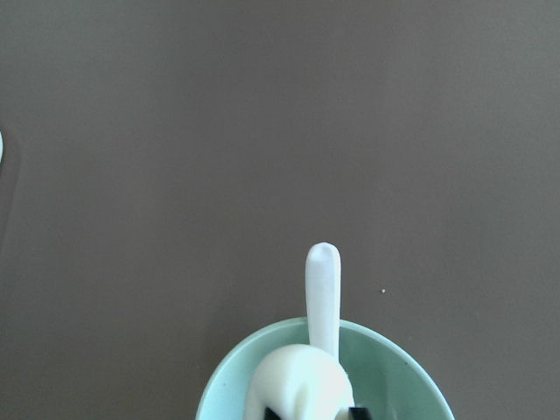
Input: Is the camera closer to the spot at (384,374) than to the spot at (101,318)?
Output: yes
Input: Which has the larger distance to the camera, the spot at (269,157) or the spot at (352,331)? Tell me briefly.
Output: The spot at (269,157).
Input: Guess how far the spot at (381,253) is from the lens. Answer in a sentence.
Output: The camera is 259 millimetres from the spot at (381,253).
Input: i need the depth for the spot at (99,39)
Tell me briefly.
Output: Somewhere near 338 millimetres.
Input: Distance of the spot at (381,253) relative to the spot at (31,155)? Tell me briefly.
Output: About 290 millimetres apart.
